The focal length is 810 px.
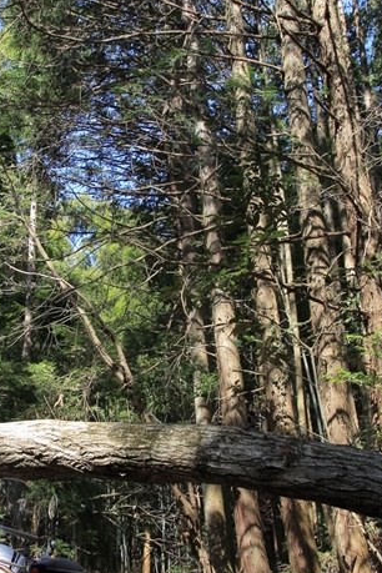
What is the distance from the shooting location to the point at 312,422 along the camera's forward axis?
12.1 m

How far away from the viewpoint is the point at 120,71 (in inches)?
344

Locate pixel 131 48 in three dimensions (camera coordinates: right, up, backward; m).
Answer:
(-0.66, 2.61, -8.89)

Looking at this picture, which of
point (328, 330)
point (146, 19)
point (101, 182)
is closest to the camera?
point (328, 330)

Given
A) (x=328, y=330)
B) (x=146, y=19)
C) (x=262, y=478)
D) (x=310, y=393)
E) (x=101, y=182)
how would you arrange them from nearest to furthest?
(x=262, y=478) → (x=328, y=330) → (x=146, y=19) → (x=101, y=182) → (x=310, y=393)

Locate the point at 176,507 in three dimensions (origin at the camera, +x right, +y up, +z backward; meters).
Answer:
(-0.24, -3.61, -13.15)

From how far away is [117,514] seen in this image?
1758 cm

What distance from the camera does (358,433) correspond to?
6.36 meters

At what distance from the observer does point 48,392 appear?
12.3 meters

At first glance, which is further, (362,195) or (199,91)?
(199,91)

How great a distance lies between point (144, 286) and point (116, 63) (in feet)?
8.46

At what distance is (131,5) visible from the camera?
26.5 ft

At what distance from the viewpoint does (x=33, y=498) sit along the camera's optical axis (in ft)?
42.2

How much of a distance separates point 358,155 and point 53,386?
21.7 feet

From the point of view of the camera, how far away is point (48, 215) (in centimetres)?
1174

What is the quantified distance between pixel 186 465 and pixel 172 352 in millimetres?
4764

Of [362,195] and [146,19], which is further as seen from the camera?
[146,19]

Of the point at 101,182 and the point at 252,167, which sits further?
the point at 101,182

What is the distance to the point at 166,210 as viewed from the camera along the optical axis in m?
10.8

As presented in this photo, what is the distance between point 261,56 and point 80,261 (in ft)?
12.4

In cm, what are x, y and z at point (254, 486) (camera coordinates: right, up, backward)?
(33, -107, -436)

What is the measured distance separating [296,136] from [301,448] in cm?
353

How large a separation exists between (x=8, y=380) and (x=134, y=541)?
9.99m
